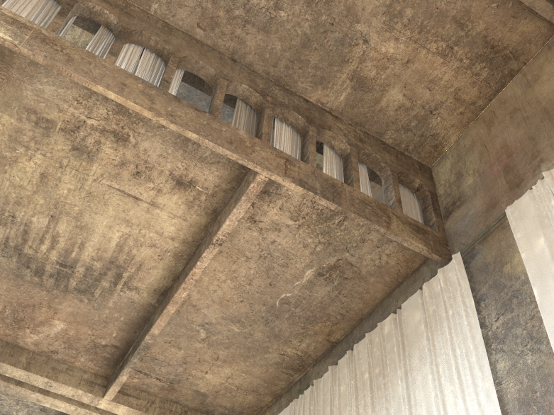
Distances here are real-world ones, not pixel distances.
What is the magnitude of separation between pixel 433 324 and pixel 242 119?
462 centimetres

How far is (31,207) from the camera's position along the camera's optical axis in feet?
35.5

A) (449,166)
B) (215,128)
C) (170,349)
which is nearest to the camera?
(215,128)

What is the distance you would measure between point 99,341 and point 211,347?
95.9 inches

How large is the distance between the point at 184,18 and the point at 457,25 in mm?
4566

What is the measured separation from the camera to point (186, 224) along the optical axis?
429 inches

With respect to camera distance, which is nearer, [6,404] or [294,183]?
[294,183]

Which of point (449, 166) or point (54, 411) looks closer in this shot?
point (449, 166)

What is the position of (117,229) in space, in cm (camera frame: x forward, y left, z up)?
(1104, 285, -40)

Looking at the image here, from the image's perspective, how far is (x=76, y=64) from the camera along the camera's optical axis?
28.7 feet

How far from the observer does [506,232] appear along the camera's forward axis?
9.58m

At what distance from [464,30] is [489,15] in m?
0.42

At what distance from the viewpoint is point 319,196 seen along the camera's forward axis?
970 cm

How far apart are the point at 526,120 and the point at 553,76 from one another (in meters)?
0.75

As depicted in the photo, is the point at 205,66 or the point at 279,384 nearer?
the point at 205,66

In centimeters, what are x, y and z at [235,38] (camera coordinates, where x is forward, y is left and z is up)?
(1114, 73, 290)

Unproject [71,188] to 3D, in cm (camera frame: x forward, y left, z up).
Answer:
(1050, 349, 33)

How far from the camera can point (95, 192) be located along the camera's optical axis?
1054 cm

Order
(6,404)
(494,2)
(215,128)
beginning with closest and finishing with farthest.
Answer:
(215,128) → (494,2) → (6,404)

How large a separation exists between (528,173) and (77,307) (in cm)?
866

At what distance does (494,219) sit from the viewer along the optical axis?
1001cm

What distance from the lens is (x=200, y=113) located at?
9547mm

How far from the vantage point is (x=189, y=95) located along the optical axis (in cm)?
1417
